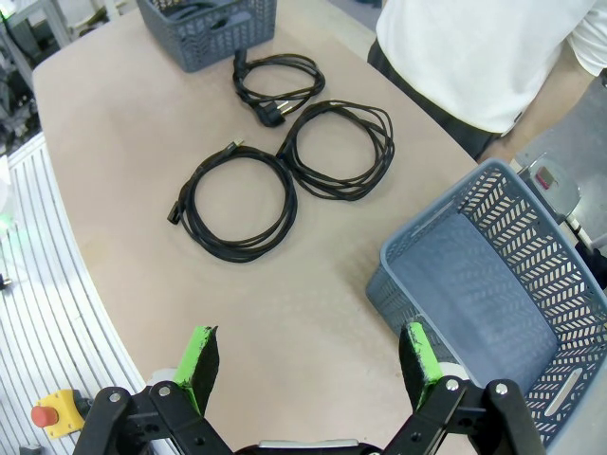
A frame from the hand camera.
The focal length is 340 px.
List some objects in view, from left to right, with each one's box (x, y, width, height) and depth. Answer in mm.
- blue plastic basket: [138, 0, 139, 72], 510 mm
- coiled black cable: [168, 142, 130, 121], 463 mm
- coiled black cable: [232, 50, 93, 77], 502 mm
- coiled black cable: [277, 100, 118, 101], 545 mm
- blue plastic basket: [367, 160, 240, 286], 439 mm

